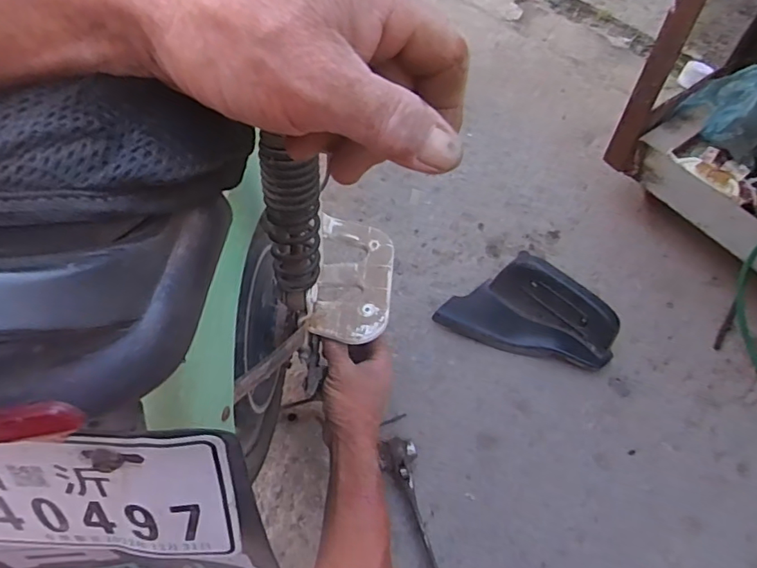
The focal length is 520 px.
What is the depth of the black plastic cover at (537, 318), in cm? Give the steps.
Edge pixels: (450, 298), (610, 359)
Actual size ≈ 25.6 cm
Size in the image = √((610 − 450)² + (359 − 298)²) = 171 px
Depth = focal length × actual size / size in the image = 520 × 25.6 / 171 = 77.8 cm
